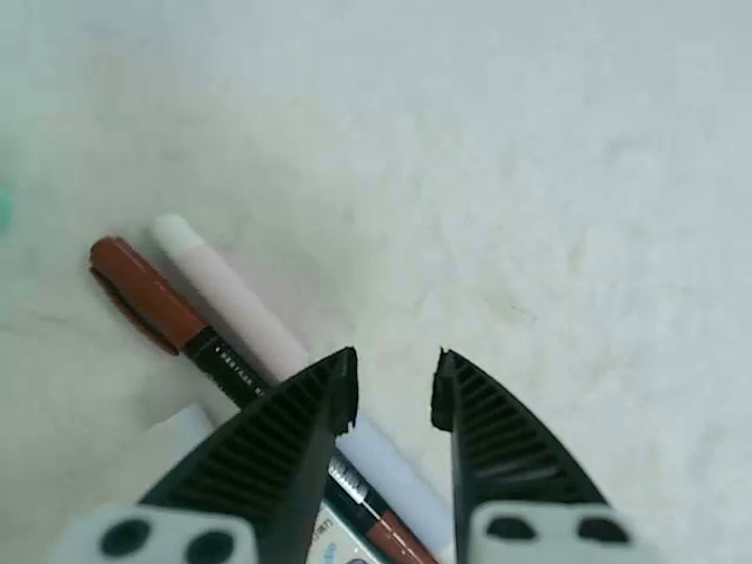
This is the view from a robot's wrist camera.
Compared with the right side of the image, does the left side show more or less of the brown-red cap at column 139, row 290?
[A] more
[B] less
A
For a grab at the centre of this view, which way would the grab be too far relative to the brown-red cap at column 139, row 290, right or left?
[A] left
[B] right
B
